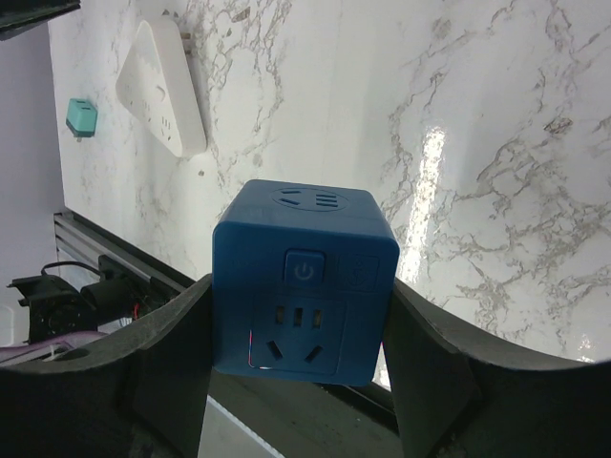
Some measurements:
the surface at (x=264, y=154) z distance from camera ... 14.1 in
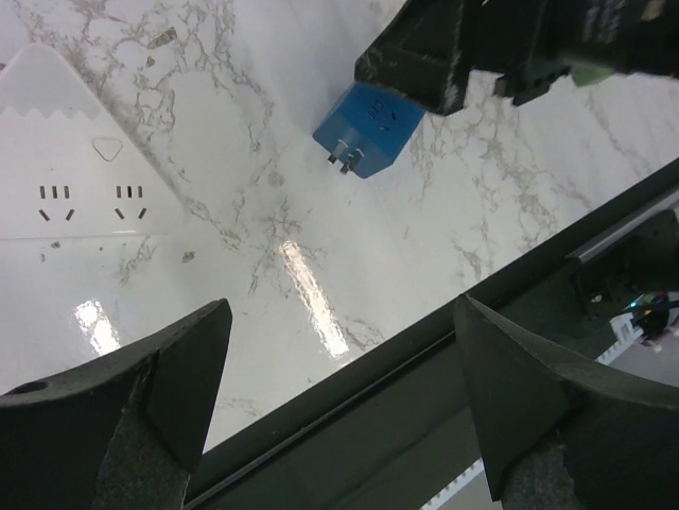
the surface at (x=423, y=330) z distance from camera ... 15.4 in
